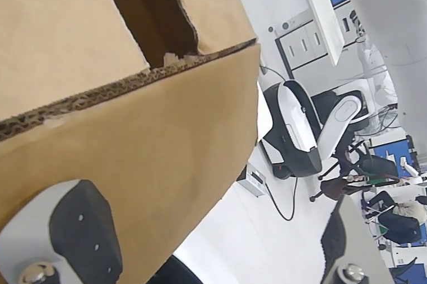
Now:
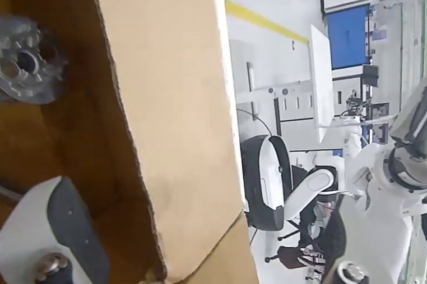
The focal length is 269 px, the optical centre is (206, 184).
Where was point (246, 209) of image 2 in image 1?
[280, 162]
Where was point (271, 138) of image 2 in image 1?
[286, 83]
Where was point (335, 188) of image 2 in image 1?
[365, 111]
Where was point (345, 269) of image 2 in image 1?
on the gripper
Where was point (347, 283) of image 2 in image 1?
on the gripper
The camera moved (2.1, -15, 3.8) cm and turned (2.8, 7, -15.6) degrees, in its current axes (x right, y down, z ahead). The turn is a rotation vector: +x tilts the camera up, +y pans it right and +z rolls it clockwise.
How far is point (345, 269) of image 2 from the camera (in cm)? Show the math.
In image 1: it moves with the camera, so can't triangulate
Depth by eye ≈ 8.3 cm
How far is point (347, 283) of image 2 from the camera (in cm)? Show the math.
In image 1: it moves with the camera, so can't triangulate
Depth by eye ≈ 7.8 cm
